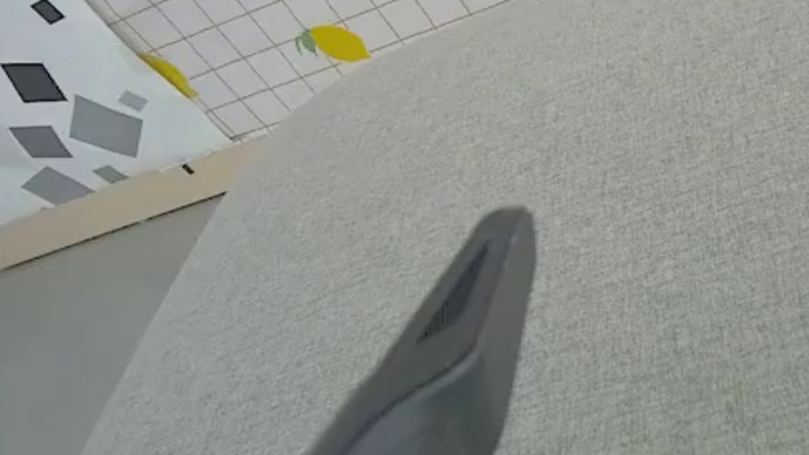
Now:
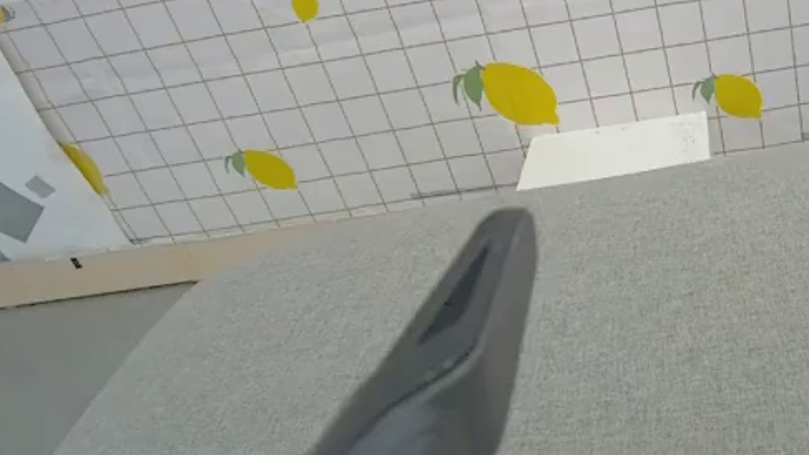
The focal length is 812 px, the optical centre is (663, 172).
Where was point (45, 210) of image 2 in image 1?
[144, 122]
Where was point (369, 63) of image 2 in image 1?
out of view
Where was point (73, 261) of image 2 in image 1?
[185, 167]
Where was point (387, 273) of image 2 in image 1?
[444, 78]
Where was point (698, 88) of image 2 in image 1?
out of view
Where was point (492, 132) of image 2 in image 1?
out of view
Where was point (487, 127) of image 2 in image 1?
out of view
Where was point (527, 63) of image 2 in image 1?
out of view
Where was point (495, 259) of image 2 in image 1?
on the gripper
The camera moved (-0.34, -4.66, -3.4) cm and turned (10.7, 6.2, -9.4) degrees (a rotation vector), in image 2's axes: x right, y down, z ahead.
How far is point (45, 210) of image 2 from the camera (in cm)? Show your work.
Same point in image 1: (144, 122)
Lens distortion: too large to triangulate
Depth ≈ 107.1 cm
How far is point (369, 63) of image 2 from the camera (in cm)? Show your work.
Same point in image 1: out of view, so can't triangulate
Depth ≈ 95.8 cm
